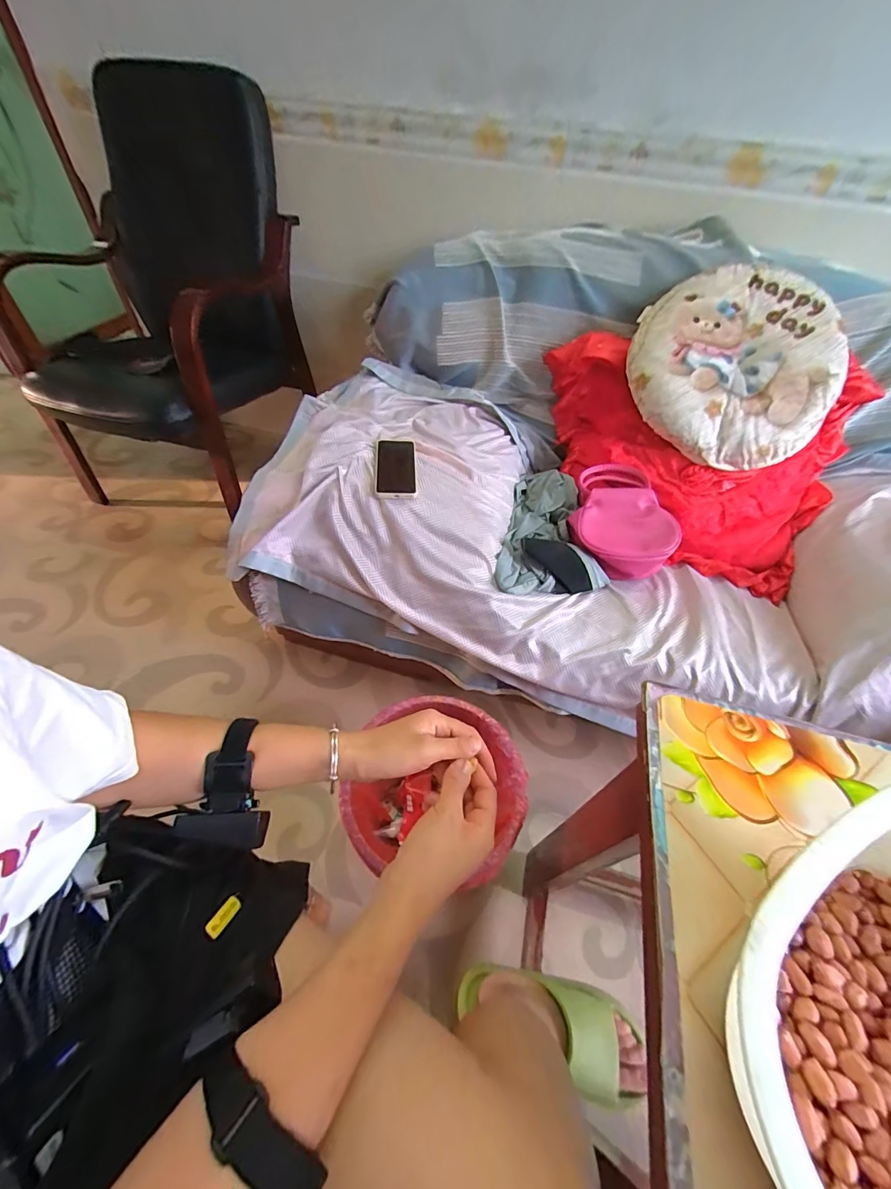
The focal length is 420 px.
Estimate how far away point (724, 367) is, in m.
0.78
